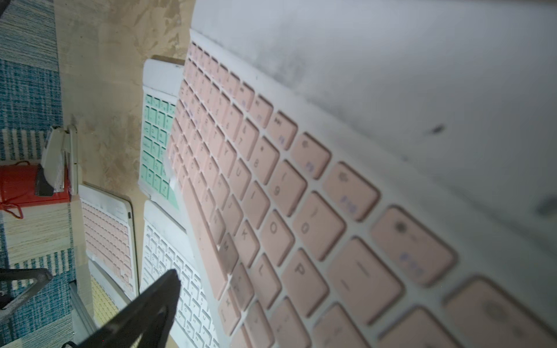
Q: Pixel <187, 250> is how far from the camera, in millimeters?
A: Its depth is about 219 millimeters.
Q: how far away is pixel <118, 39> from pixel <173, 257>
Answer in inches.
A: The distance is about 11.2 inches.
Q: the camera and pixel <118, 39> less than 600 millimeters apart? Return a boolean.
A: true
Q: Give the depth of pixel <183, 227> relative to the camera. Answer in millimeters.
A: Approximately 220 millimeters.
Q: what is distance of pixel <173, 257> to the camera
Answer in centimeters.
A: Around 23.8 centimeters.
